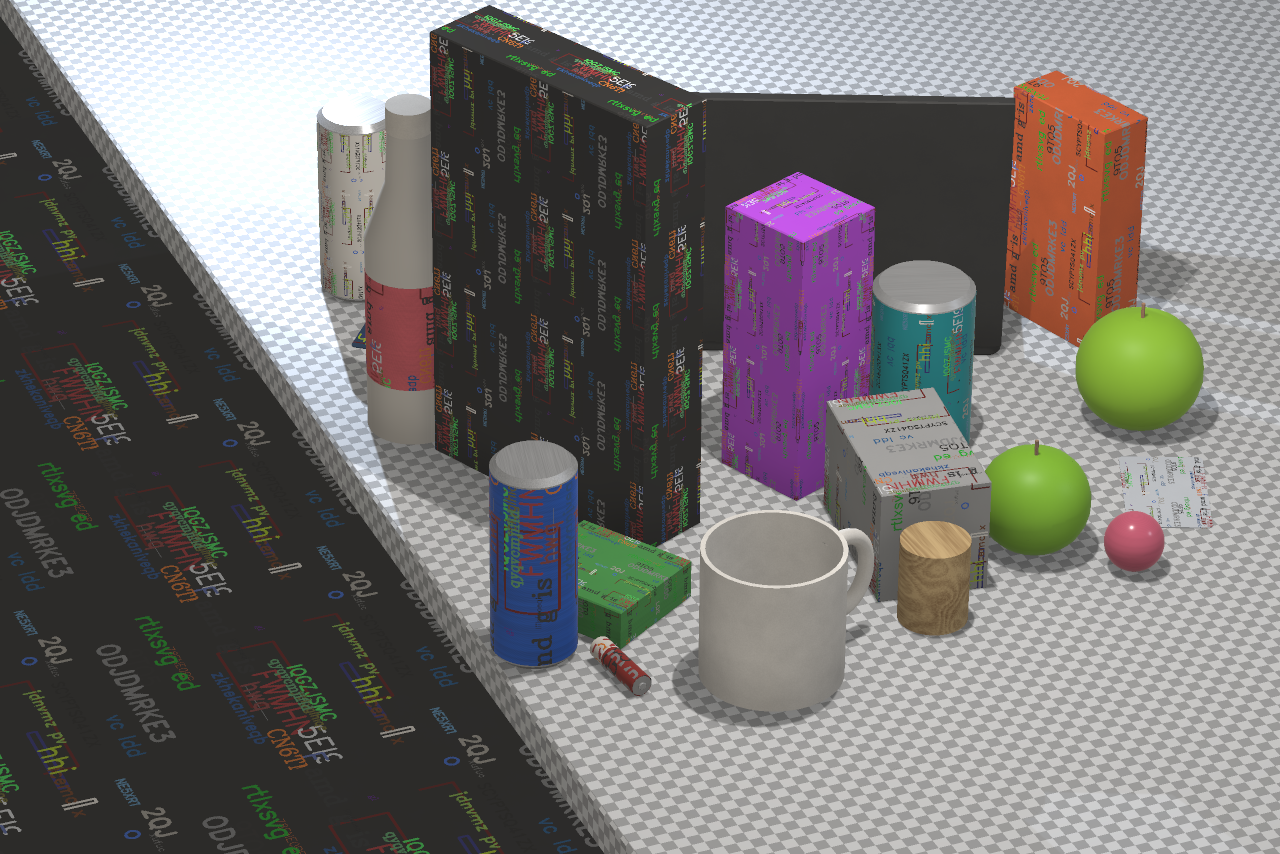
(1) Find the depth of the battery at column 620, row 666. Give it in m.
Solution: Approx. 3.24 m
(2) Give the depth of the box at column 903, row 477 relative to the camera. Give it in m.
Solution: Approx. 3.31 m
(3) Please compute the straight-line distance between the spot at pixel column 891, row 511 and the cylinder at column 933, row 578. Give it in m.
Solution: Approx. 0.05 m
(4) Say the depth of the spot at pixel column 810, row 44. Give it in m.
Solution: Approx. 3.99 m
(5) depth of the cylinder at column 933, row 578
Give it in m.
Solution: Approx. 3.27 m
